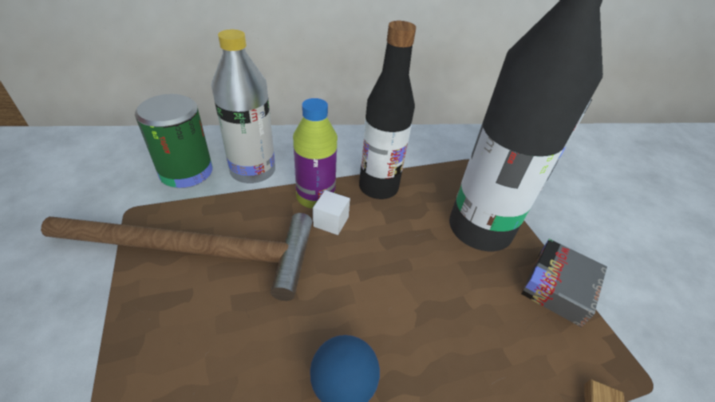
farther from camera (the ball at pixel (345, 370) vs the cube at pixel (331, 212)) = cube
pixel (316, 361) z-depth (mm) = 329
pixel (525, 209) distance to camera (mm) = 447
the can at pixel (175, 139) camera depth (mm) = 480
pixel (353, 386)/the bottle at pixel (389, 116) closer to camera = pixel (353, 386)
